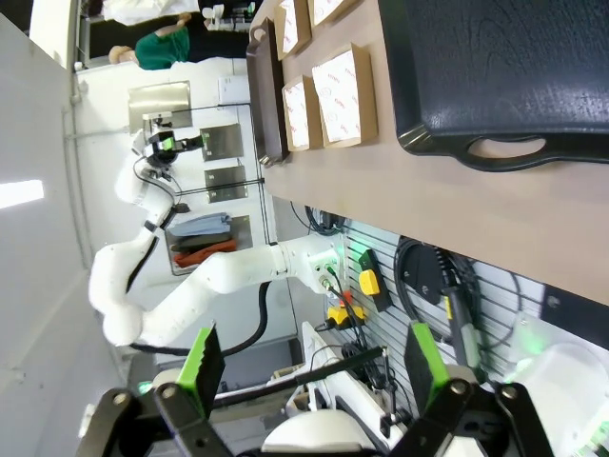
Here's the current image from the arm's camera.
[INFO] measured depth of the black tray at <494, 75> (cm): 24.7
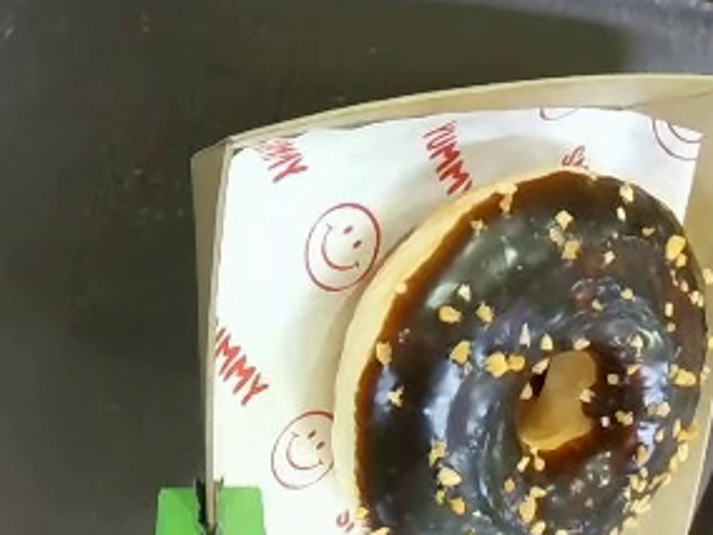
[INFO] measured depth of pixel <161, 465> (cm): 25.0
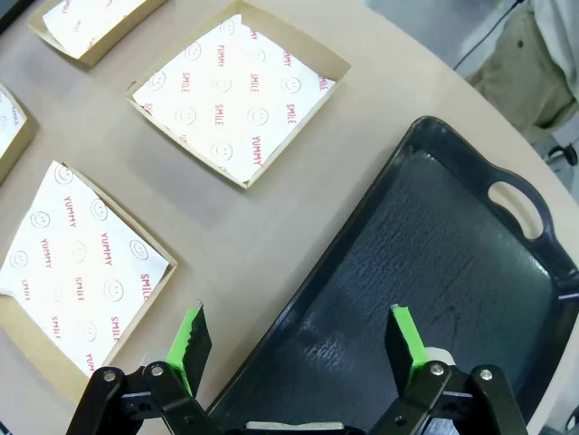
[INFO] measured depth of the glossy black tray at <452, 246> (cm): 26.8
